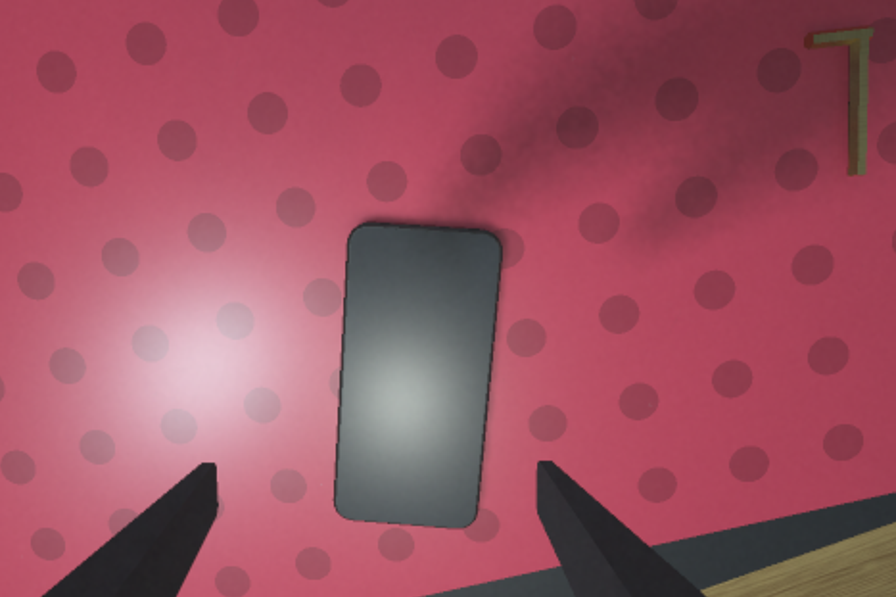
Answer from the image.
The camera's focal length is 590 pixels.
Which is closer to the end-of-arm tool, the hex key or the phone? the phone
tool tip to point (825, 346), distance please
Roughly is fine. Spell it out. twenty-five centimetres
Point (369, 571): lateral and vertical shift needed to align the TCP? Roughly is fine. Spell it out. left one centimetre and down twelve centimetres
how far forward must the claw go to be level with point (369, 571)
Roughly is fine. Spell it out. fourteen centimetres
